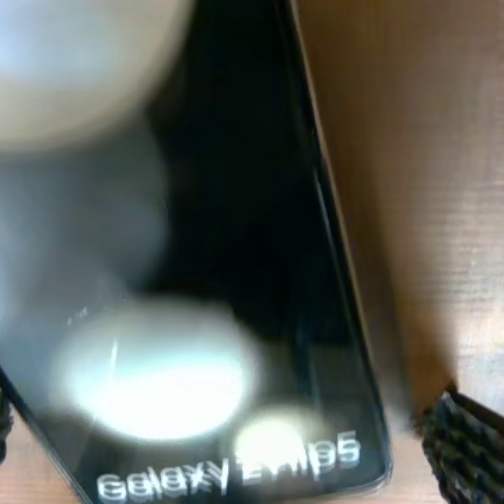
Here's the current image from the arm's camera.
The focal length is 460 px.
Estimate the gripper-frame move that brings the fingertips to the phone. left 1.5 cm, then up 3.9 cm, then back 0.2 cm
